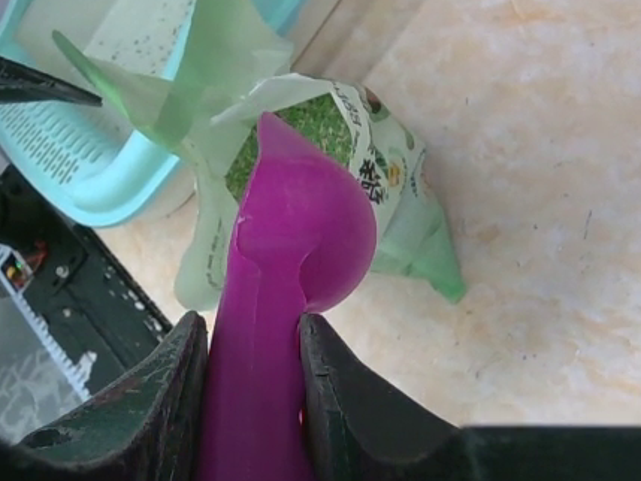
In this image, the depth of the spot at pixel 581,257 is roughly 19.3 in.
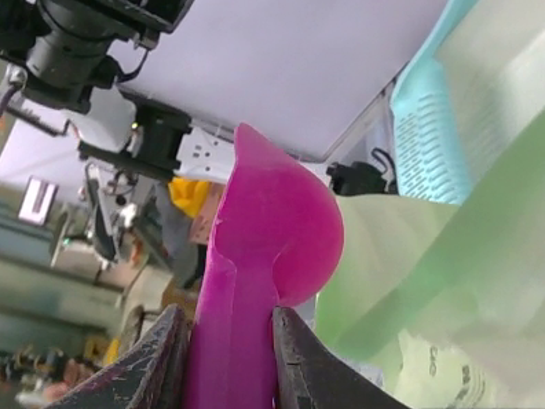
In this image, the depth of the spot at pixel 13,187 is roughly 160.8 in.
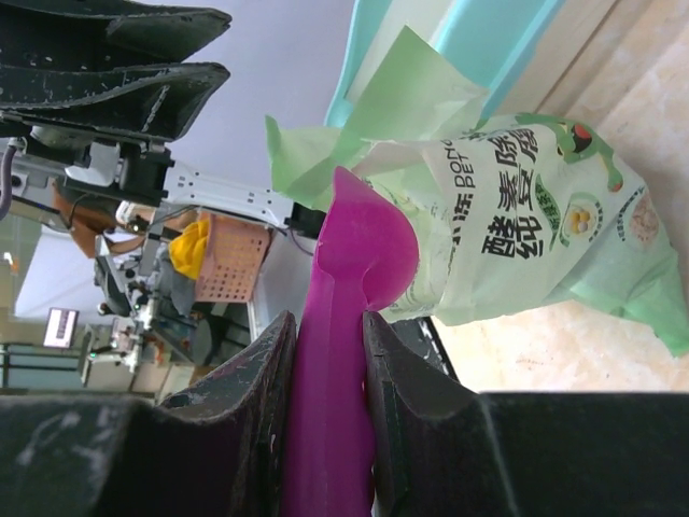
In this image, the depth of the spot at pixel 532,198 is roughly 10.5 in.
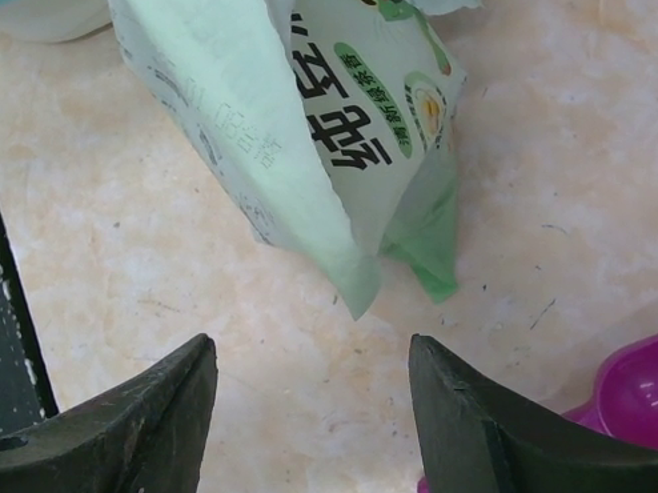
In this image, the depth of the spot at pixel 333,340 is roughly 13.4 in.
